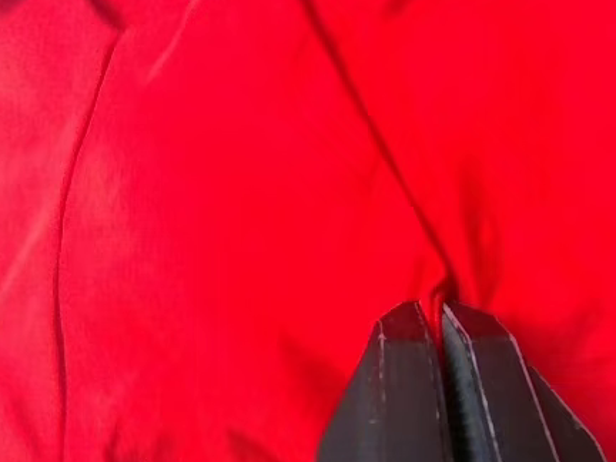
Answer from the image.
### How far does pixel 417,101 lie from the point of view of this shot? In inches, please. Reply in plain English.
The camera sees pixel 417,101 at a depth of 4.1 inches.

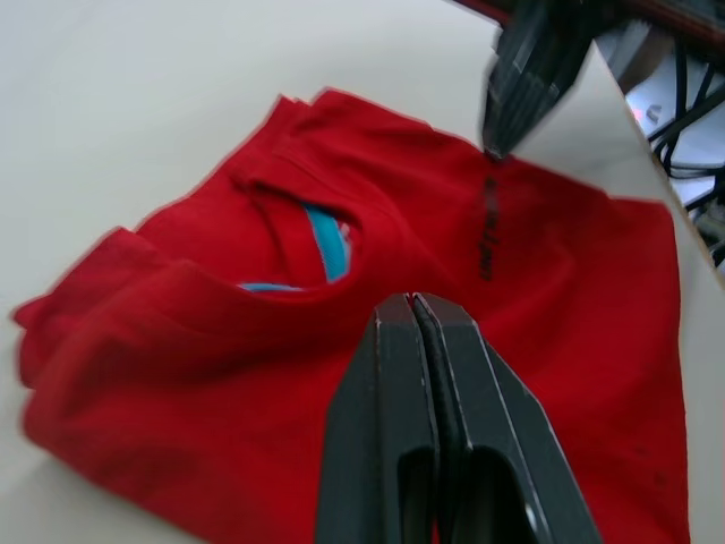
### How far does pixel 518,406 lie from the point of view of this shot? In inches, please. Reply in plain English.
The camera sees pixel 518,406 at a depth of 2.5 inches.

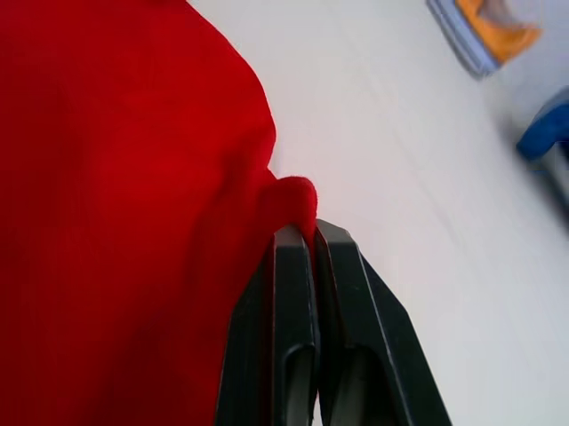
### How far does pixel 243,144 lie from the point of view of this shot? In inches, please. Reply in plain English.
The camera sees pixel 243,144 at a depth of 5.9 inches.

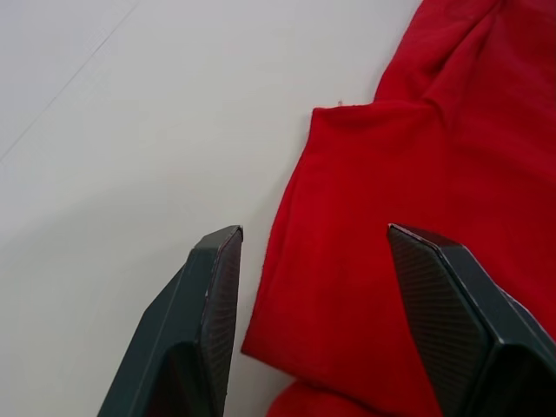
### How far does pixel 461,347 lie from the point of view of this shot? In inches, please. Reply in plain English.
The camera sees pixel 461,347 at a depth of 2.4 inches.

